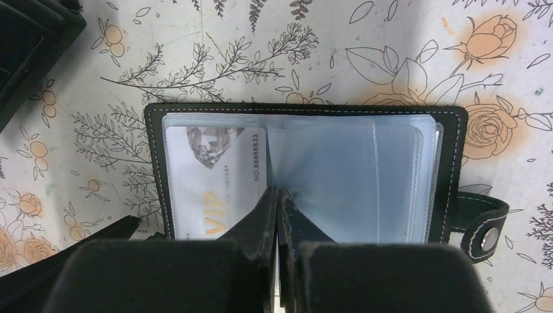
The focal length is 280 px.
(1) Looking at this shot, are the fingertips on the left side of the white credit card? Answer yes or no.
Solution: no
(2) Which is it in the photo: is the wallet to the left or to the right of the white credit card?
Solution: right
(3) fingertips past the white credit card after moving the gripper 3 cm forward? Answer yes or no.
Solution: yes
